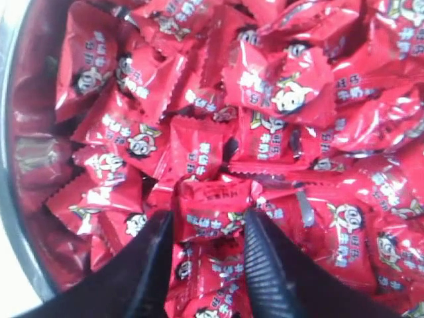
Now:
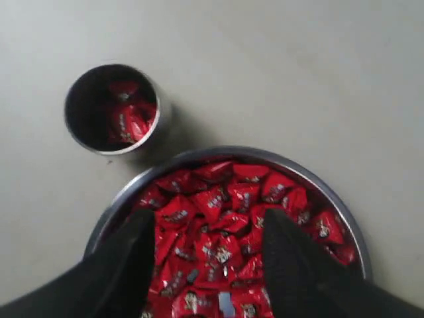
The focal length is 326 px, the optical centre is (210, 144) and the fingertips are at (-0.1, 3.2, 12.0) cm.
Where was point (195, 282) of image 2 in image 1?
[233, 161]
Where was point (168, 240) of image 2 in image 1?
[169, 75]
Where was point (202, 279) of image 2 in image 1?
[248, 155]
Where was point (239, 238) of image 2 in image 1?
[332, 63]
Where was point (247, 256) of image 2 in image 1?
[350, 105]
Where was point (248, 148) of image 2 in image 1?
out of view
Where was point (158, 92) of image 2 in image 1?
out of view
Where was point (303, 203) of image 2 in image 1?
out of view
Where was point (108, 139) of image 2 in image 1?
out of view
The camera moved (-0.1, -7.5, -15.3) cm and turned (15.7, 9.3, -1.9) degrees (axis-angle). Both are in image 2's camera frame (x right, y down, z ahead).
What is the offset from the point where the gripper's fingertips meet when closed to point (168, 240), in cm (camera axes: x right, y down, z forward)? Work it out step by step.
Match in image 1: (169, 75)
Lens distortion: small
Corrected for the turn = (169, 75) rotated by (-15.7, -9.3, 1.9) degrees = (116, 163)
Parallax in y = 163 − 240 = -77 px
Pixels from centre = 163 − 144 = 19 px
Depth = (focal length × move down − pixels from centre × move ahead) / parallax = (326 × (-7.5) − 19 × (-15.3)) / (-77) = (-2445 − (-290.7)) / (-77) = -2154.3 / (-77) = 28.0 cm
Right of the camera = (x − centre x) × depth / focal length = (168 − 210) × 28.0 / 326 = -3.6 cm
Down from the camera = (y − centre y) × depth / focal length = (240 − 144) × 28.0 / 326 = 8.2 cm
From the fingertips = (right, down, depth) − fingertips = (-3.6, 8.2, 28.0) − (-0.1, 3.2, 12.0) = (-3.5, 5.0, 16.0) cm
If I closed now, would that point be between the fingertips? no
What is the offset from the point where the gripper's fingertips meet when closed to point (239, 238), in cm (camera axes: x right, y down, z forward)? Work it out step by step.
Match in image 1: (332, 63)
Lens distortion: small
Corrected for the turn = (332, 63) rotated by (-15.7, -9.3, 1.9) degrees = (273, 159)
Parallax in y = 159 − 238 = -79 px
Pixels from centre = 159 − 144 = 15 px
Depth = (focal length × move down − pixels from centre × move ahead) / parallax = (326 × (-7.5) − 15 × (-15.3)) / (-79) = (-2445 − (-229.5)) / (-79) = -2215.5 / (-79) = 28.0 cm
Right of the camera = (x − centre x) × depth / focal length = (239 − 210) × 28.0 / 326 = 2.5 cm
Down from the camera = (y − centre y) × depth / focal length = (238 − 144) × 28.0 / 326 = 8.1 cm
From the fingertips = (right, down, depth) − fingertips = (2.5, 8.1, 28.0) − (-0.1, 3.2, 12.0) = (2.6, 4.9, 16.0) cm
If I closed now, would that point be between the fingertips? no
